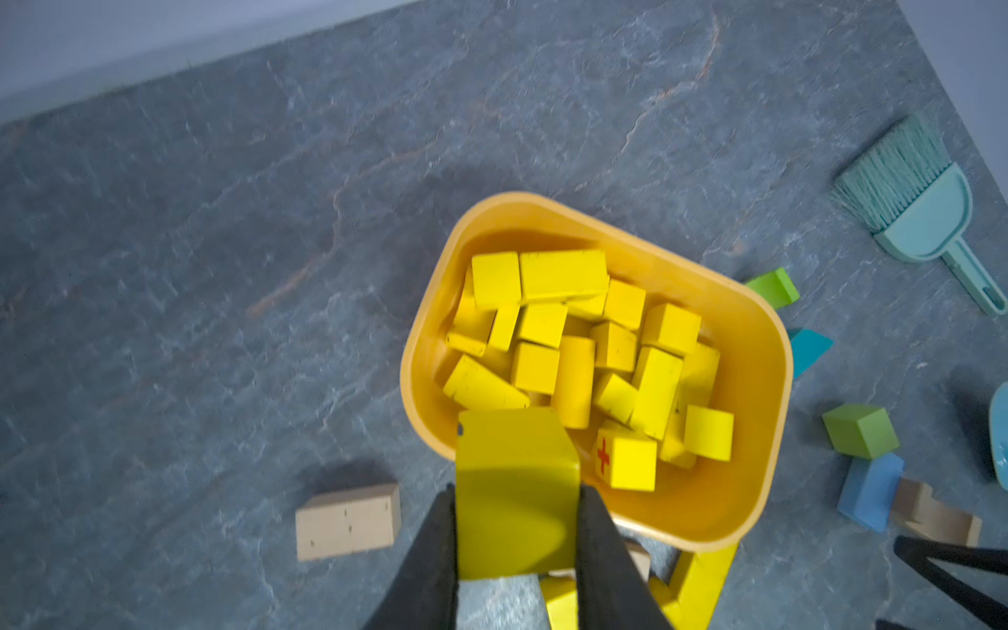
Q1. Judging from the image, how far is the yellow block @ x=516, y=455 from the yellow cylinder @ x=572, y=392 in mm? Tell me briefly.
A1. Around 178 millimeters, point to point.

Q2. So how far away from us is the yellow cylinder @ x=572, y=392 in this picture in mm? Tell me briefly.
A2. Approximately 254 millimeters.

Q3. Which is farther out, the yellow block @ x=516, y=455 or the yellow-orange oval plastic tub @ x=701, y=508? Tell me briefly.
A3. The yellow-orange oval plastic tub is further away.

